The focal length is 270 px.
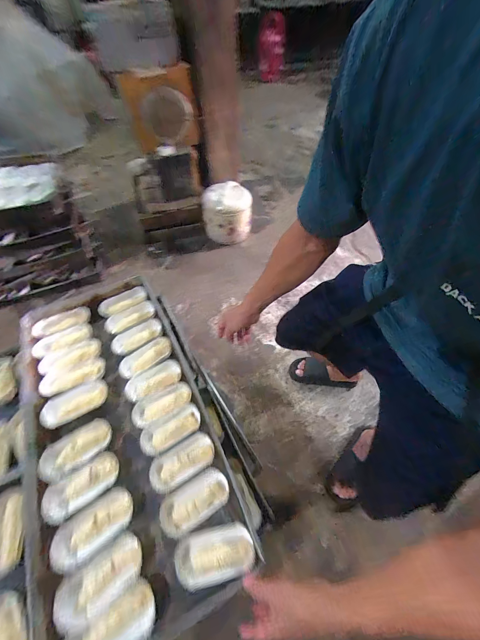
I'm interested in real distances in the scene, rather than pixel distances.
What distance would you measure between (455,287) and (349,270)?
0.408m

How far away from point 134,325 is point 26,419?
1.148ft

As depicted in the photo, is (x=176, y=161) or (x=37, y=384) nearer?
(x=37, y=384)

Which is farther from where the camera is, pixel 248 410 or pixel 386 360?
pixel 248 410

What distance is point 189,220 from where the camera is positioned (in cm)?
152.4

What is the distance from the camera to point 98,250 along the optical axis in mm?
1383

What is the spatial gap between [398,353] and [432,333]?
0.072 m

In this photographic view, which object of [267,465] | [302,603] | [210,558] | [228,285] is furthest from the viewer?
[228,285]

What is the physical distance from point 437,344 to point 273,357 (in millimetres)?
697

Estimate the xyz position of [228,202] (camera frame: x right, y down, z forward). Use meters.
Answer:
(-0.059, -0.614, 1.389)

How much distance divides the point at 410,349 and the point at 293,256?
0.291 meters

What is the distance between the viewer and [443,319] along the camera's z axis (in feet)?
1.538

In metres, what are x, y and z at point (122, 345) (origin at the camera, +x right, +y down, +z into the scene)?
(-0.346, 0.076, 0.794)

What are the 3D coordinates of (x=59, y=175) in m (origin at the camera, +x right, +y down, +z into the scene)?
(-0.809, -0.652, 1.196)

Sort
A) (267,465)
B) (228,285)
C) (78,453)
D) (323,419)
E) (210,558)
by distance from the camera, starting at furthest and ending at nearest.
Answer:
(228,285) > (323,419) > (267,465) > (78,453) > (210,558)

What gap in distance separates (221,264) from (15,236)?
35.65 inches

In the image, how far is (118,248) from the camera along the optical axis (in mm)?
1478

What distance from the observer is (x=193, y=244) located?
5.430 feet

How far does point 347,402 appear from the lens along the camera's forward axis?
1.019 m

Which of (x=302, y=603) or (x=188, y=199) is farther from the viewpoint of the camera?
(x=188, y=199)

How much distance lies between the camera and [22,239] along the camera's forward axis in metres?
1.079

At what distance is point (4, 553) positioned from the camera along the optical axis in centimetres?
55.0

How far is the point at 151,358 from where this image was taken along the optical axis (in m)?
0.759
